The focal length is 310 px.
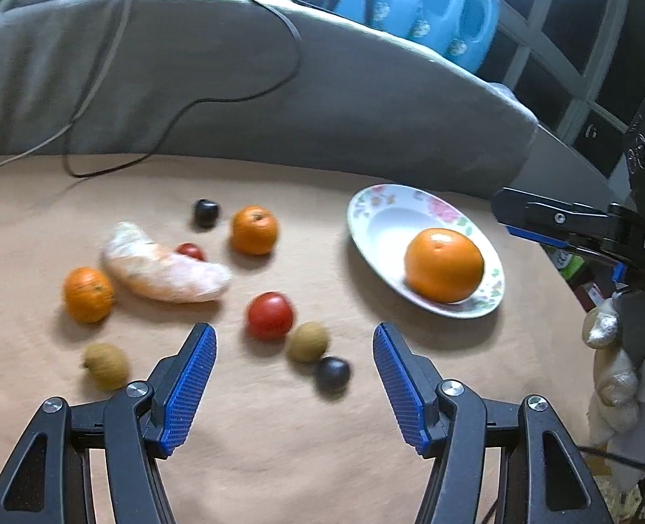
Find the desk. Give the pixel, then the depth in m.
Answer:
[301,467], 0.148 m

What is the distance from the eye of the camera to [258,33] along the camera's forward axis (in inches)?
9.37

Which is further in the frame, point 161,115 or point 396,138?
point 396,138

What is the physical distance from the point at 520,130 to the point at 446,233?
0.317 m

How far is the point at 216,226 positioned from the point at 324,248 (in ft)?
0.326

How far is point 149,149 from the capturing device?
299 mm

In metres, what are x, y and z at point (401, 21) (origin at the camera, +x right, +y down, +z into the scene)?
(0.167, -0.461, 0.453)

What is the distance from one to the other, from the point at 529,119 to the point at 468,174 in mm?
153

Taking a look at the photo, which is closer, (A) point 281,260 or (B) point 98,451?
(B) point 98,451

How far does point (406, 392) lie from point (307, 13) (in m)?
0.326

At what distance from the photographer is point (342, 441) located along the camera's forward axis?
16.7cm

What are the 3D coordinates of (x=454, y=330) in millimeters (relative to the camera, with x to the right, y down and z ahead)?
(120, 63, 259)

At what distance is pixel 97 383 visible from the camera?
131mm

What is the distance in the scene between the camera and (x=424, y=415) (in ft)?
0.235

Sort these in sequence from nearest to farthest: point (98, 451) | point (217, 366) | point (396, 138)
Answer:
point (98, 451), point (217, 366), point (396, 138)

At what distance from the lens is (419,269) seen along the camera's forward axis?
0.249 m

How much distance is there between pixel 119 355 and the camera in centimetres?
14.2

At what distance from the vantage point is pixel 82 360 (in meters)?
0.143
